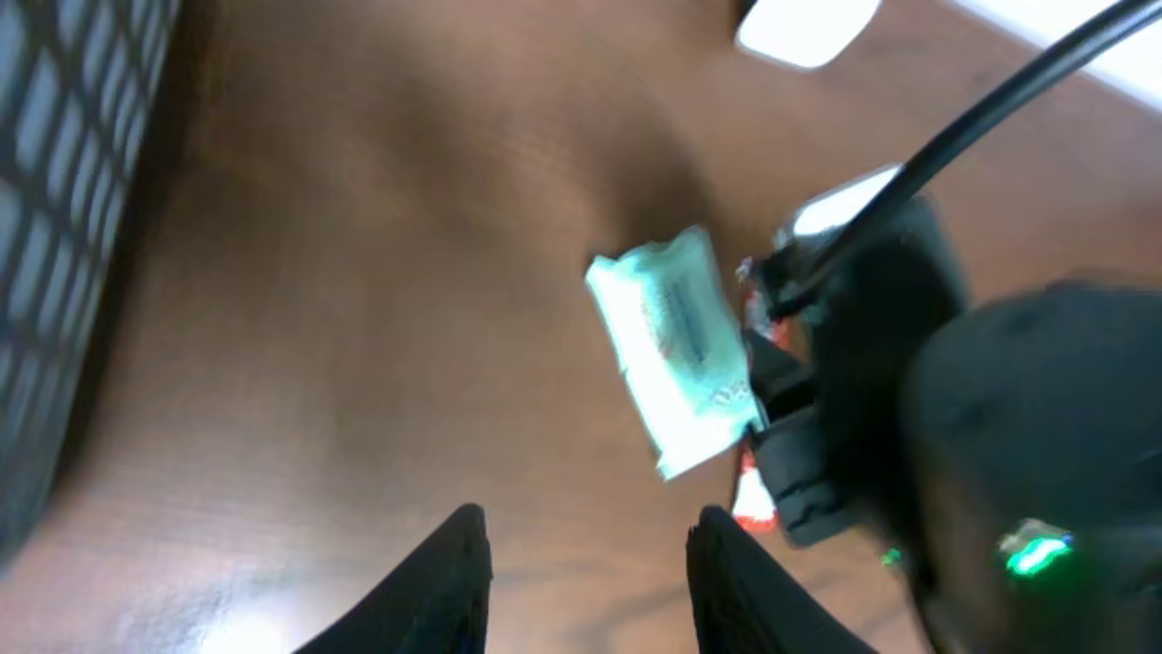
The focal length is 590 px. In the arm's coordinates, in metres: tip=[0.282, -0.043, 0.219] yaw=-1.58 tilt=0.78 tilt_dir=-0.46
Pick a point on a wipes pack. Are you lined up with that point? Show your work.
Wipes pack: at (656, 289)
Where the gripper would land if lowered vertically: (402, 483)
Gap right in the image ~ 0.136 m
Gap up in the image ~ 0.114 m
Image right, in the arm's axes = (cos(yaw), sin(yaw)) = (cos(-1.58), sin(-1.58)) = (-0.009, -1.000)
Image up, in the arm's axes = (-sin(yaw), cos(yaw)) = (1.000, -0.009)
Move = gap right * image right + gap up * image up = 0.136 * (-0.009, -1.000) + 0.114 * (1.000, -0.009) = (0.113, -0.137) m
Goal = tip + move = (0.282, -0.043) + (0.113, -0.137) = (0.395, -0.180) m
Distance to move = sqrt(0.113**2 + (-0.137)**2) = 0.178 m
Lined up (within 0.02 m)? 0.178 >= 0.02, so no
